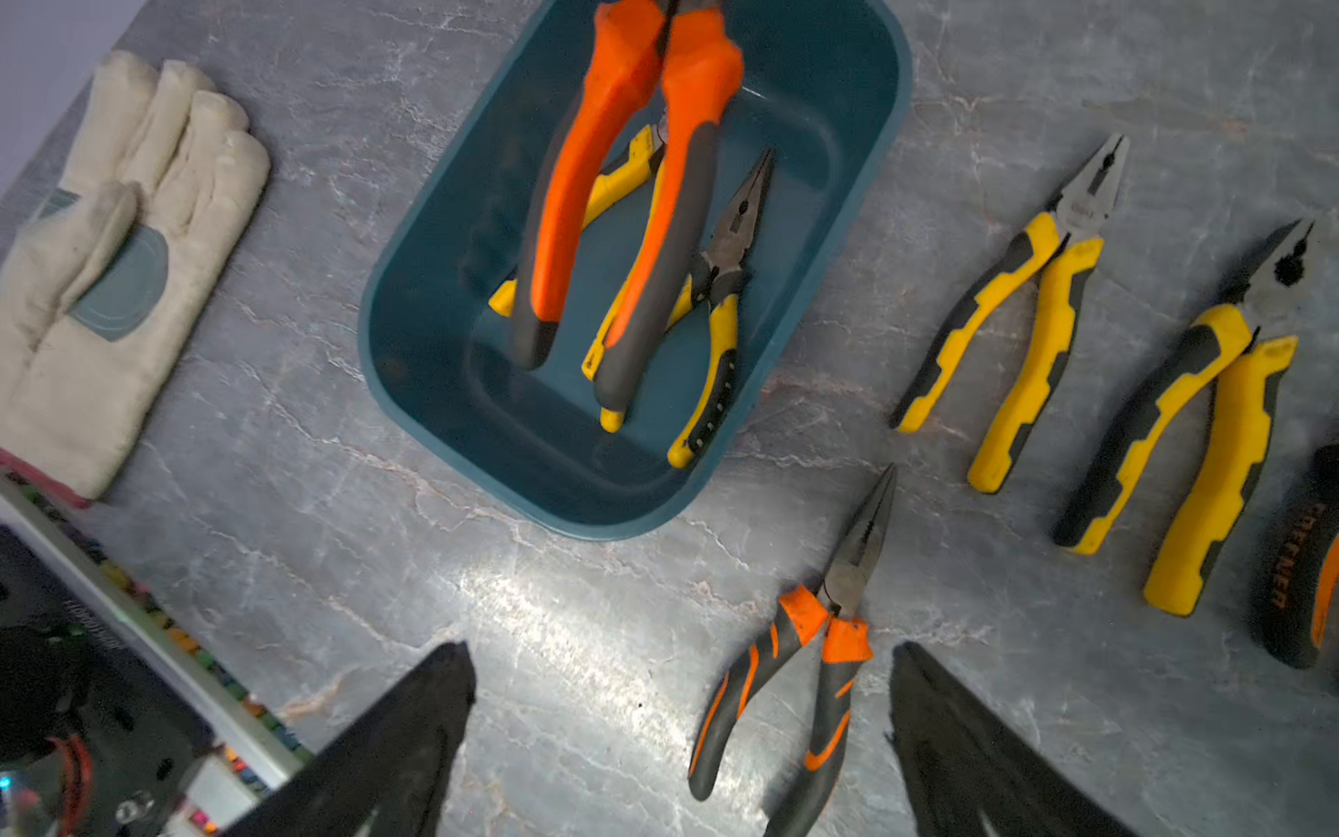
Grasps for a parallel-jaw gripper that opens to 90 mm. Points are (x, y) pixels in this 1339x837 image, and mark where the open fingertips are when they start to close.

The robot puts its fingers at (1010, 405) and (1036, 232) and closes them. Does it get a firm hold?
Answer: No

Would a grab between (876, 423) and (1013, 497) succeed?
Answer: No

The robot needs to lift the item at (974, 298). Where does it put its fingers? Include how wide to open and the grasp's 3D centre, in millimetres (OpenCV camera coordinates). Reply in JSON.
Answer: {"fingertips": [[943, 261], [1091, 398]], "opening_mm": 90, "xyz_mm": [166, -36, 228]}

